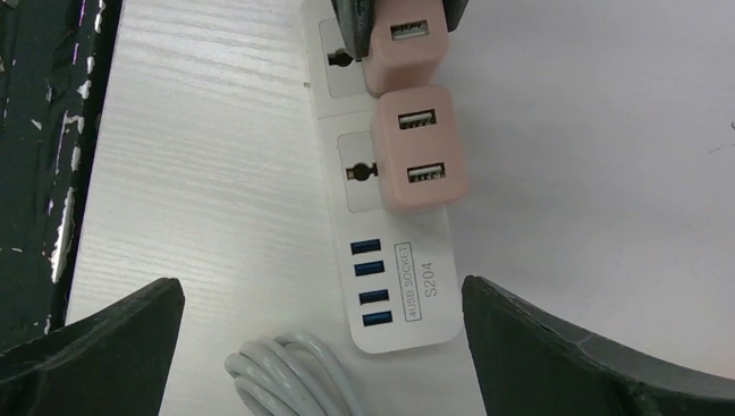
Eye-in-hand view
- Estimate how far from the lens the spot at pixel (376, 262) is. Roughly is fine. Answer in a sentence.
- Looking through the camera, the spot at pixel (376, 262) is about 8 inches away.
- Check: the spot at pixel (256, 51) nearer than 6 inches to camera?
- no
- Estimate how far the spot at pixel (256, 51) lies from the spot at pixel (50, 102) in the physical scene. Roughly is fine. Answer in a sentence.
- The real-world distance between the spot at pixel (50, 102) and the spot at pixel (256, 51) is approximately 4 inches.
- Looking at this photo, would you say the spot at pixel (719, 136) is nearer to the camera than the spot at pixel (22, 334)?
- no
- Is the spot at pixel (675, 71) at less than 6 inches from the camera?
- no
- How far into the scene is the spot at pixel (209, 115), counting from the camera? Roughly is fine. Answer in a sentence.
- The estimated depth of the spot at pixel (209, 115) from the camera is 9 inches.
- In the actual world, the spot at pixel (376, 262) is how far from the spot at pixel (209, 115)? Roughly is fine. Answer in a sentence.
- The vector from the spot at pixel (376, 262) to the spot at pixel (209, 115) has a length of 4 inches.
